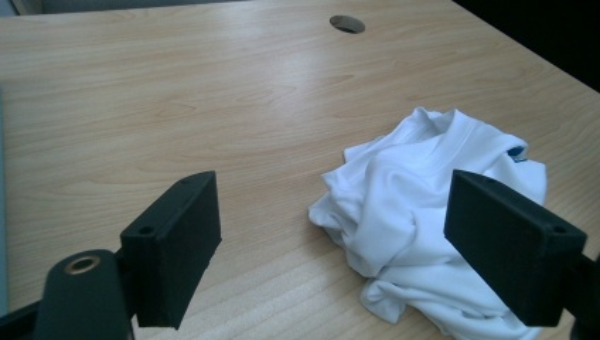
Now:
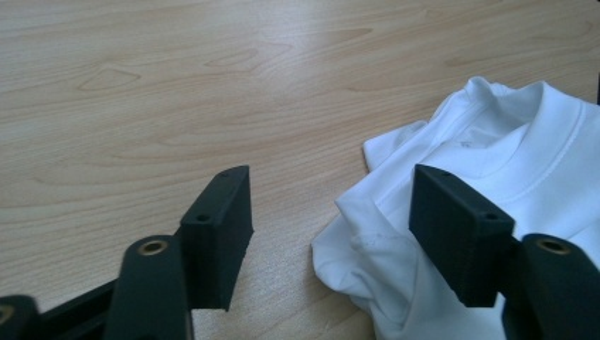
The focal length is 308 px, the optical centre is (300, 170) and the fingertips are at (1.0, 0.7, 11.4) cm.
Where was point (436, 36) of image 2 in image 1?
[401, 79]
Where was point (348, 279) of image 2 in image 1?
[328, 220]
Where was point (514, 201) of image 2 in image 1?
[429, 176]
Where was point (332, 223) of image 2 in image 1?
[323, 197]
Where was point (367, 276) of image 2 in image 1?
[337, 216]
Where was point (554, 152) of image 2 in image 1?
[454, 148]
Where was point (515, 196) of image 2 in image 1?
[431, 173]
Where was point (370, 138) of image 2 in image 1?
[350, 147]
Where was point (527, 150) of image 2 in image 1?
[441, 148]
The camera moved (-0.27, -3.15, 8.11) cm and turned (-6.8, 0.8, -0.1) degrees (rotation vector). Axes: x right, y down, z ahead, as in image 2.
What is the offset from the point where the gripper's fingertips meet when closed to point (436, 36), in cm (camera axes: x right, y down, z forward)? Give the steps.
Match in image 1: (401, 79)
Lens distortion: small
Without the rotation = (401, 79) rotated by (6.8, -0.8, 0.1) degrees = (401, 38)
Shift in x = 401 - 436 = -35 px
Pixels from centre = 401 - 300 = 101 px
Depth = (focal length * move right - pixels from centre * move ahead) / shift = (308 * (-0.27) - 101 * 8.11) / (-35) = (-83.16 - 819.11) / (-35) = -902.27 / (-35) = 25.8 cm
Right of the camera = (x - centre x) * depth / focal length = (436 - 300) * 25.8 / 308 = 11.4 cm
Down from the camera = (y - centre y) * depth / focal length = (36 - 170) * 25.8 / 308 = -11.2 cm
From the fingertips = (right, down, depth) - fingertips = (11.4, -11.2, 25.8) - (1.0, 0.7, 11.4) = (10.4, -11.9, 14.4) cm
Would closing now pinch that exact spot? no
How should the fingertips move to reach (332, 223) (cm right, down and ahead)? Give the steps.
Match in image 1: (323, 197)
Lens distortion: small
Without the rotation = (323, 197) rotated by (6.8, -0.8, 0.1) degrees = (319, 160)
Shift in y = 160 - 223 = -63 px
Pixels from centre = 160 - 170 = -10 px
Depth = (focal length * move down - pixels from centre * move ahead) / shift = (308 * (-3.15) - (-10) * 8.11) / (-63) = (-970.2 - (-81.1)) / (-63) = -889.1 / (-63) = 14.1 cm
Right of the camera = (x - centre x) * depth / focal length = (332 - 300) * 14.1 / 308 = 1.5 cm
Down from the camera = (y - centre y) * depth / focal length = (223 - 170) * 14.1 / 308 = 2.4 cm
From the fingertips = (right, down, depth) - fingertips = (1.5, 2.4, 14.1) - (1.0, 0.7, 11.4) = (0.5, 1.7, 2.7) cm
Would closing now pinch that exact spot? no
